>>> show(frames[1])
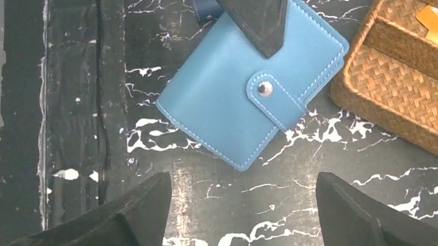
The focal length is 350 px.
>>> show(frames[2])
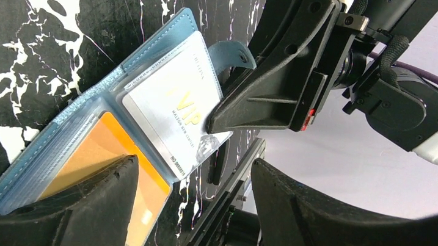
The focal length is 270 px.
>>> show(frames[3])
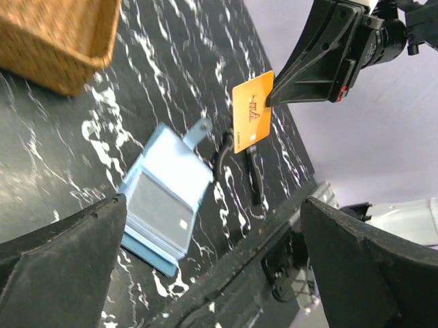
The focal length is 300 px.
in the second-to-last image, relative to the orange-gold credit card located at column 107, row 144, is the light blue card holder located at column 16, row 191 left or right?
left
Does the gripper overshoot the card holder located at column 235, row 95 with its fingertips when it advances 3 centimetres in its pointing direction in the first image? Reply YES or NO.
NO
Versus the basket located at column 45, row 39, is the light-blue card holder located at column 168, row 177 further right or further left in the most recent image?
right
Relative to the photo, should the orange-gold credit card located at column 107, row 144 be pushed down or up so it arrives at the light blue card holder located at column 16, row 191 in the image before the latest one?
down
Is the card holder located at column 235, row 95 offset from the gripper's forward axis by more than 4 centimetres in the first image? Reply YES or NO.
NO
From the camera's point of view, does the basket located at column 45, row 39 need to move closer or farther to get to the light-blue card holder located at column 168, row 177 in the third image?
farther
